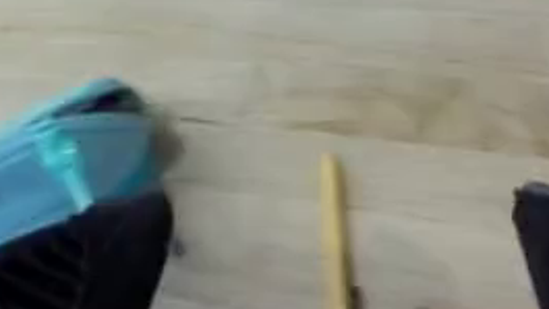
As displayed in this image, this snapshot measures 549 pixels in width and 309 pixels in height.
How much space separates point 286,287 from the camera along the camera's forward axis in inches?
17.47

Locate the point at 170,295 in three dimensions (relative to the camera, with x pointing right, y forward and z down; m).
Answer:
(-0.062, 0.464, 0.085)

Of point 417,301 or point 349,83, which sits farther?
point 349,83

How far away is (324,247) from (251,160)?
7.5cm

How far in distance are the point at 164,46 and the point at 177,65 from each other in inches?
0.74

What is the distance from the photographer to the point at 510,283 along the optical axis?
1.327 ft

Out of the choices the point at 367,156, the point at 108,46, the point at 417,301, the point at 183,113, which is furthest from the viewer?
the point at 108,46

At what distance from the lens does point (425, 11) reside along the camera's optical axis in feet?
1.569

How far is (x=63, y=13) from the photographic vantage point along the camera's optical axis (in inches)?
22.30

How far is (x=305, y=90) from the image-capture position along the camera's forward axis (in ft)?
1.590

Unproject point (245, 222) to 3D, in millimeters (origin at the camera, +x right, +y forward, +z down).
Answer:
(-17, 466, 42)

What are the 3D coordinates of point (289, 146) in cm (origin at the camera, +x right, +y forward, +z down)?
(1.0, 47.5, -0.5)

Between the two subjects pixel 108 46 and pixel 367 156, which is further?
pixel 108 46

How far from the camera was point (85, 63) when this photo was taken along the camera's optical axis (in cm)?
54.5

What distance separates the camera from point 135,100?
0.483 meters

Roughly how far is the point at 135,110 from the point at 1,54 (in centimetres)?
14.9

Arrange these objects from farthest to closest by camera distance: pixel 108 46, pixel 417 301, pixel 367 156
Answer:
1. pixel 108 46
2. pixel 367 156
3. pixel 417 301

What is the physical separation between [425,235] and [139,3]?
0.876ft

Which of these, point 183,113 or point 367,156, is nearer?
point 367,156

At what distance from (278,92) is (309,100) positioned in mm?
22

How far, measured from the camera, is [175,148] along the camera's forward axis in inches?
19.66

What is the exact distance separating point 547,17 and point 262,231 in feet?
0.715

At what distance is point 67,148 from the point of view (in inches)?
16.18
